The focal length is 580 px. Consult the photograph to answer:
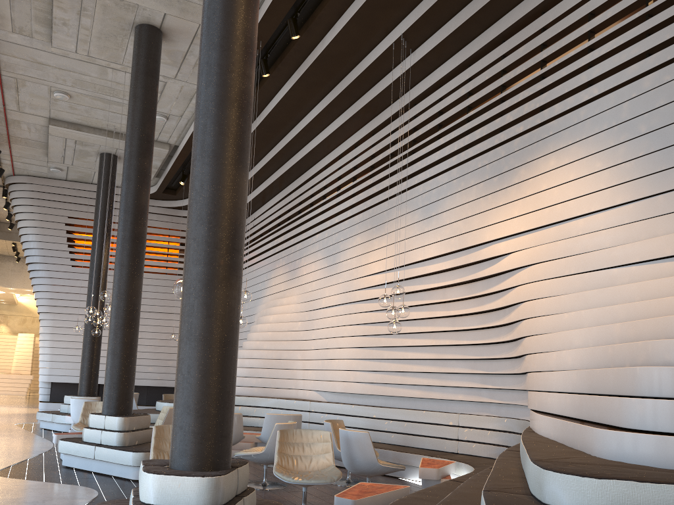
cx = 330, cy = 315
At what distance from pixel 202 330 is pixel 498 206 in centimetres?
409

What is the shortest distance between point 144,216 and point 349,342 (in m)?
3.62

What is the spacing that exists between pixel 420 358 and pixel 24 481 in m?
5.08

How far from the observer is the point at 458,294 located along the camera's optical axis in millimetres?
7197

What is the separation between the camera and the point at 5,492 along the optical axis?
19.2 feet

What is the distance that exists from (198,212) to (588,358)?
309 centimetres

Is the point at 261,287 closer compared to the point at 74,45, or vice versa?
the point at 74,45

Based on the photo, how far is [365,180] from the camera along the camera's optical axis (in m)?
9.39

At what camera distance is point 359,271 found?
908 centimetres

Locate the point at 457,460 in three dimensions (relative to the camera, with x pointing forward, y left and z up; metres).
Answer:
(7.08, -1.55, -1.77)

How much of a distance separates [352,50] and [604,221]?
14.8ft

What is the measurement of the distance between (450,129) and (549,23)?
169cm

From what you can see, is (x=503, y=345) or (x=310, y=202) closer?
(x=503, y=345)

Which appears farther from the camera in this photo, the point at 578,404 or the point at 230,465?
the point at 578,404

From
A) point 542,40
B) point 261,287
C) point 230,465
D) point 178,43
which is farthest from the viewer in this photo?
point 261,287

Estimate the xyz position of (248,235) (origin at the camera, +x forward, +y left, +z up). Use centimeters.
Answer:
(1488, 210, 206)

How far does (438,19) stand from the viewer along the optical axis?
689 cm

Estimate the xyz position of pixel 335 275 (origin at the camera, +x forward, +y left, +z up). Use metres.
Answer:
(9.82, -0.09, 0.67)

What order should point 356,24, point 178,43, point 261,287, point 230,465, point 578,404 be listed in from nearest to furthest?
point 230,465 → point 578,404 → point 356,24 → point 178,43 → point 261,287

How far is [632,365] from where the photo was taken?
12.6 ft

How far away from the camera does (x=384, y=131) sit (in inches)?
352

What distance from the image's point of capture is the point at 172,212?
52.3ft

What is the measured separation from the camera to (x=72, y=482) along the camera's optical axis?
258 inches
